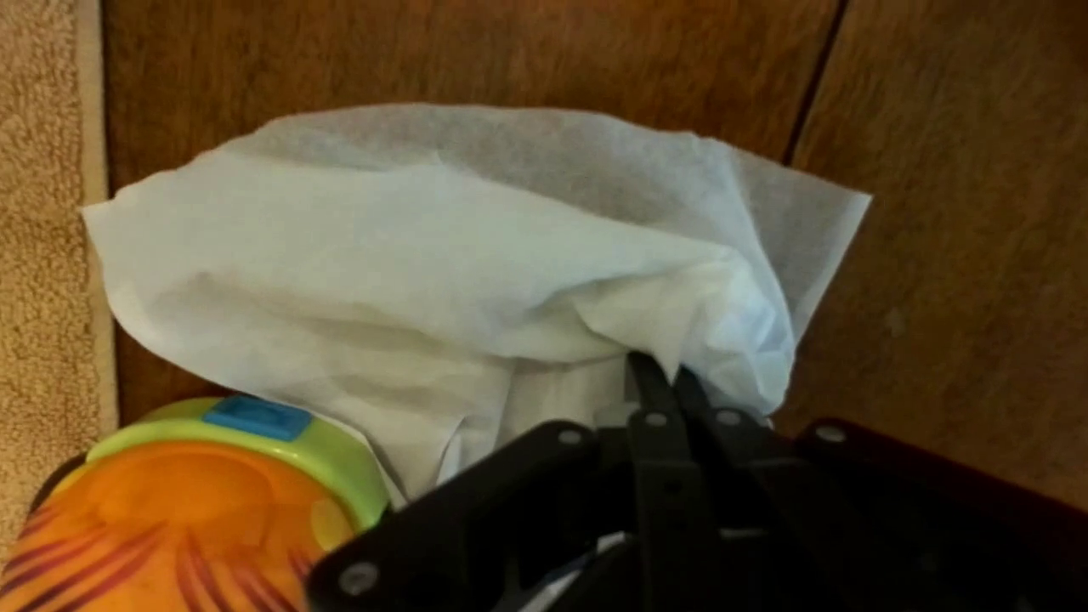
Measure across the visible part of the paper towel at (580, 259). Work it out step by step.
Real size ≈ 18.9 cm
Edge pixels: (150, 350), (870, 198)
Apparent size = √((870 - 150)² + (350 - 198)²) = 736 px
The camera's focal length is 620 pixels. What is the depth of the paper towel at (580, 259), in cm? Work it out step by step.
Distance = focal length × real size / apparent size = 620 × 18.9 / 736 = 15.9 cm
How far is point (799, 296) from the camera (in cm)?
16.4
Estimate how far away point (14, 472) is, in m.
0.18
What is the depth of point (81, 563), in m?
0.13
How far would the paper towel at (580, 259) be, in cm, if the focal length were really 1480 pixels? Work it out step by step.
Distance = focal length × real size / apparent size = 1480 × 18.9 / 736 = 38.0 cm
